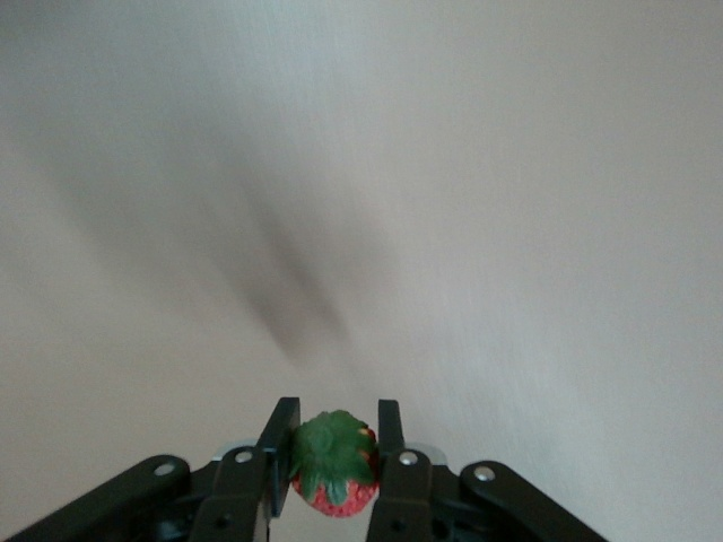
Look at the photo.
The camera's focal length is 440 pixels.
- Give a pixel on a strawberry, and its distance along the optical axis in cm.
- (334, 463), 13 cm
